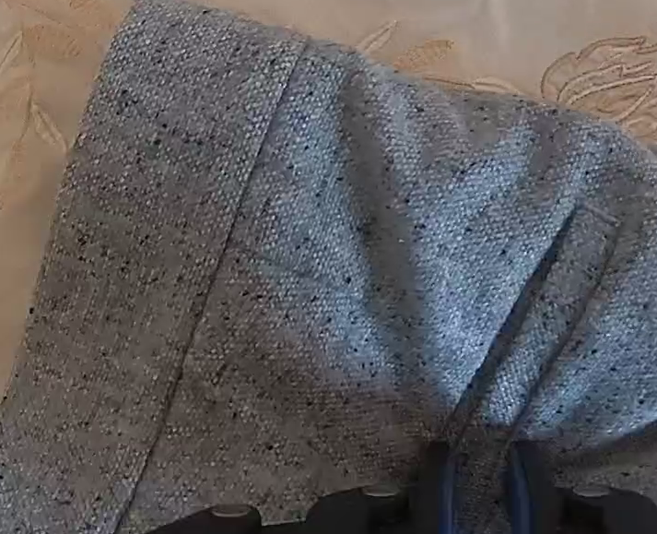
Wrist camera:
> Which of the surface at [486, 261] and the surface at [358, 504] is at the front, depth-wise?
The surface at [358, 504].
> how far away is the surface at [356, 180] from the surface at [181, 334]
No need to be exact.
~0.05 m.
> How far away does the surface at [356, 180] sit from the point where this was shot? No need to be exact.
~0.13 m.
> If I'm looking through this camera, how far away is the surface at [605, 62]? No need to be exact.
~0.18 m.
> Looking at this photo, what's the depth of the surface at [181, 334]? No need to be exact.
~0.14 m.
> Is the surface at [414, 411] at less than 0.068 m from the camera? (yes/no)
No.
